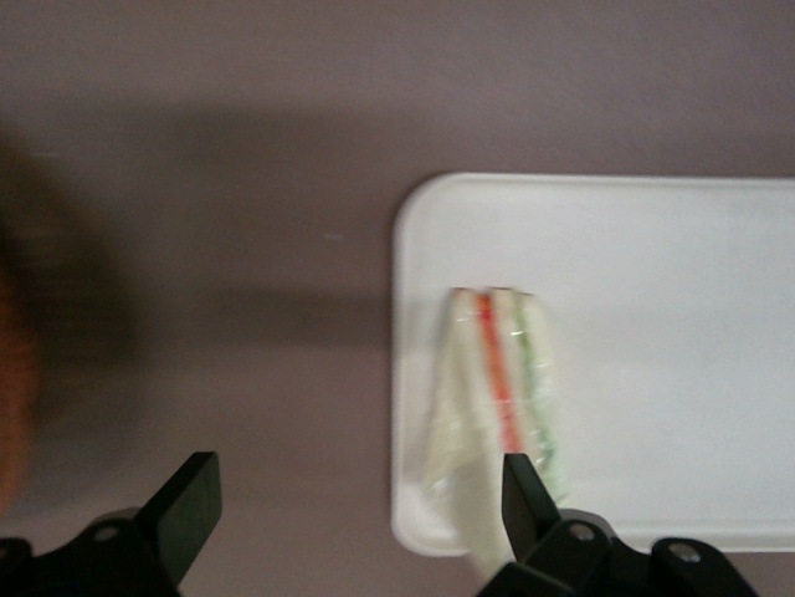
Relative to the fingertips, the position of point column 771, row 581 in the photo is lower.
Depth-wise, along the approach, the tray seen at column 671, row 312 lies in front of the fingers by 126 millimeters.
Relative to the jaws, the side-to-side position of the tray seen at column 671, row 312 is 173 millimeters right.
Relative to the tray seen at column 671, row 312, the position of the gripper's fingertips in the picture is lower.
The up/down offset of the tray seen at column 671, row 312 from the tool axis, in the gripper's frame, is 27 millimeters up.
